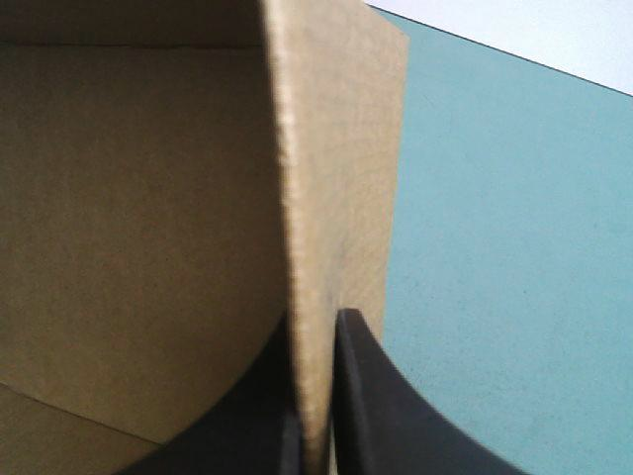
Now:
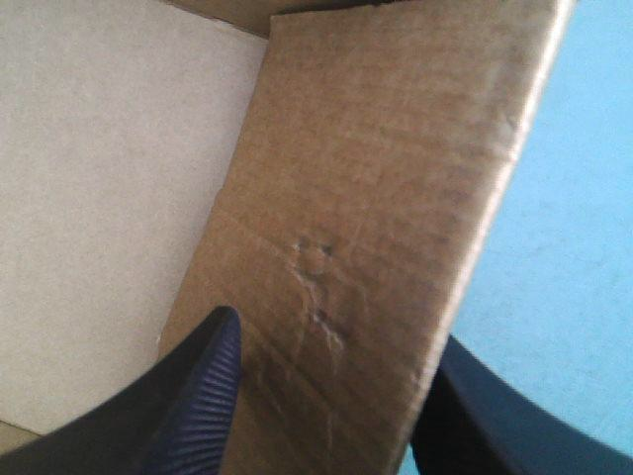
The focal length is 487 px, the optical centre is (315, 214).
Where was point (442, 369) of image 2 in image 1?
on the gripper
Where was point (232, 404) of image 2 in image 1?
on the gripper
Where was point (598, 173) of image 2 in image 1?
[409, 238]
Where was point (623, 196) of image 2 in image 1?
[423, 247]
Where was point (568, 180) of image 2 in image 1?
[396, 242]
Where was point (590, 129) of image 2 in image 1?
[401, 218]
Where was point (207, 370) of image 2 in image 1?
on the gripper
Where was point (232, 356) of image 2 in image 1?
on the gripper
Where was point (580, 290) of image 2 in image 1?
[413, 294]
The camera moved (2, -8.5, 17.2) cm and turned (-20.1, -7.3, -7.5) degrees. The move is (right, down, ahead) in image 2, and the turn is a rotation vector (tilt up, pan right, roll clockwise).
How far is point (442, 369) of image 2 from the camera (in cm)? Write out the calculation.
In image 1: it moves with the camera, so can't triangulate
Depth by eye ≈ 9.0 cm
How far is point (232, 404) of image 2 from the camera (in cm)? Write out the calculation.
In image 1: it moves with the camera, so can't triangulate
Depth by eye ≈ 11.2 cm
